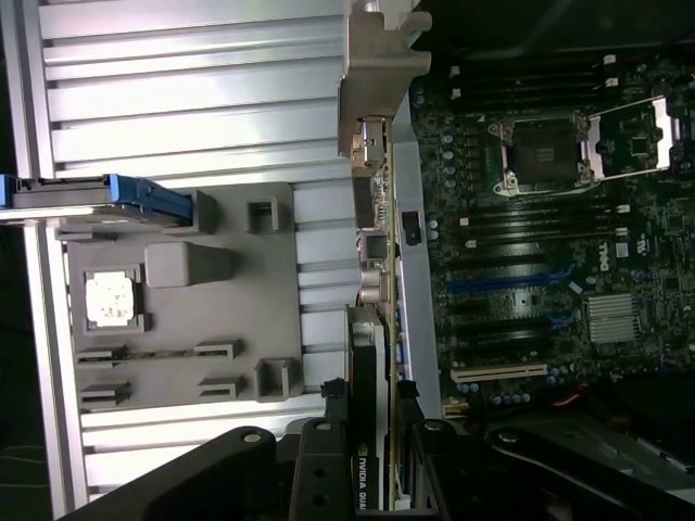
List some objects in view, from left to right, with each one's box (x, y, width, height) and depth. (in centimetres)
gray plastic tray: [67, 183, 236, 226]; 41.6 cm
green computer motherboard: [410, 54, 285, 363]; 39.9 cm

